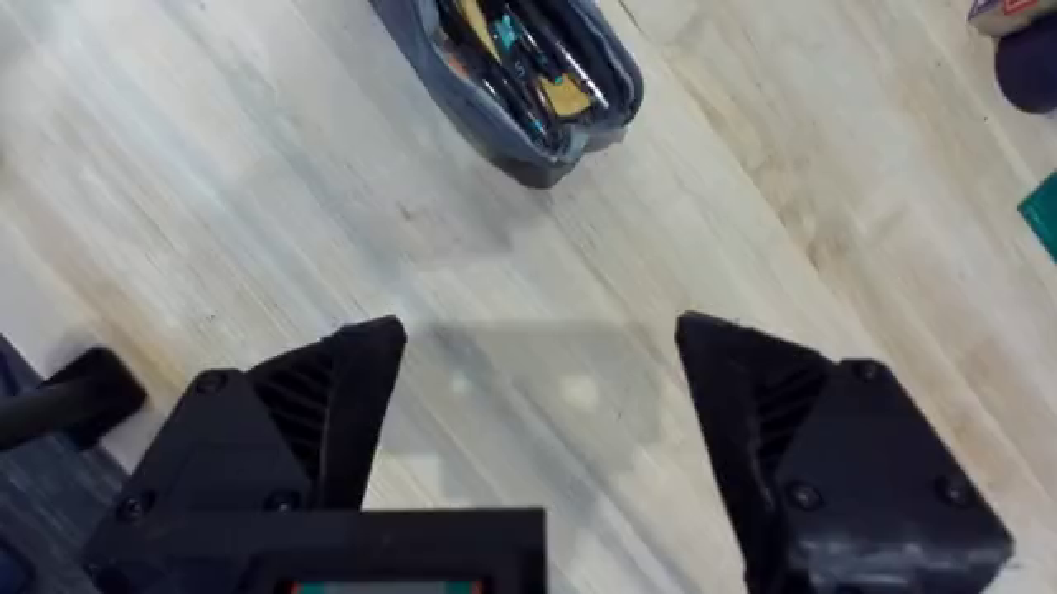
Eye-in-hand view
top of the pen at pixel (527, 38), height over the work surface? About 4.0 centimetres.
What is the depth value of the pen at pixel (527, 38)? About 37.5 centimetres.
